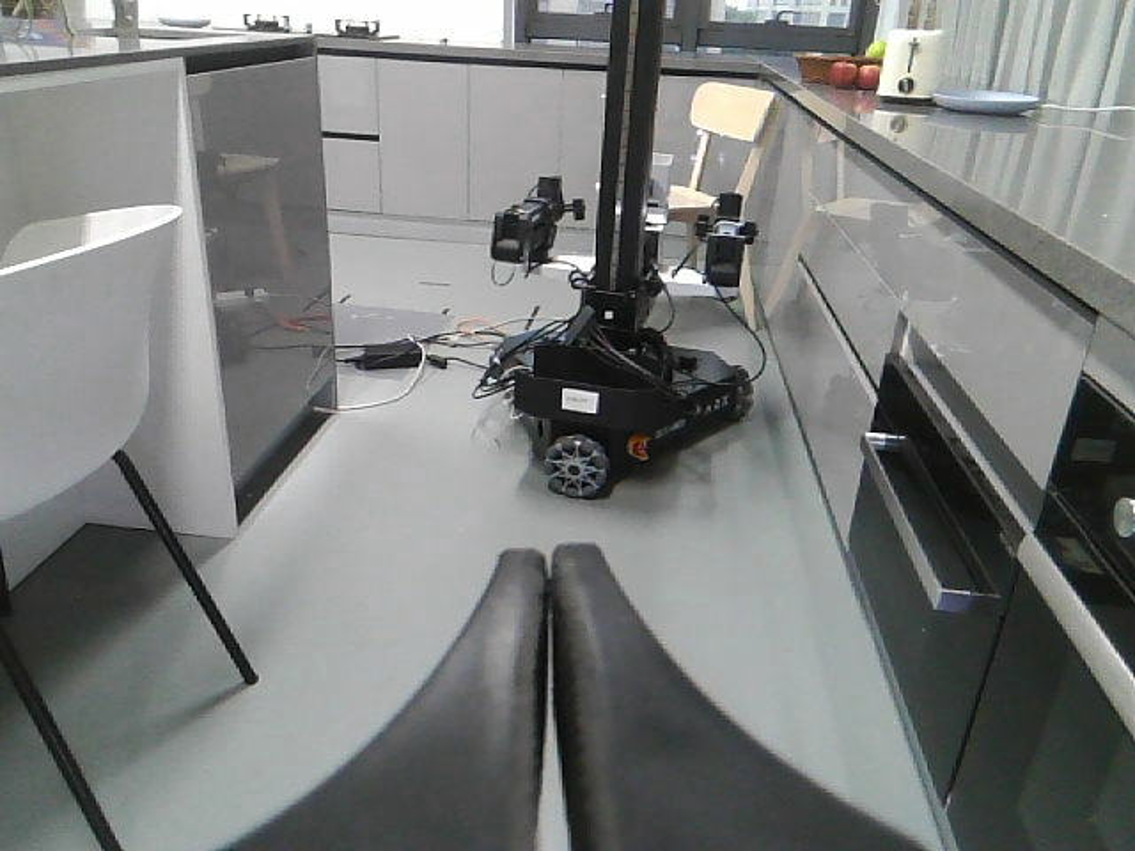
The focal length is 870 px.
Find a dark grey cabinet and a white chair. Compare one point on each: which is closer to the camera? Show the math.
Dark grey cabinet: pixel (256, 266), depth: about 176.9 cm
White chair: pixel (80, 339), depth: about 95.9 cm
Comparison: 95.9 < 176.9
Closer to the camera: white chair
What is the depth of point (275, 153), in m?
1.821
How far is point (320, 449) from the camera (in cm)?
213.6
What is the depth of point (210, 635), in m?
1.506
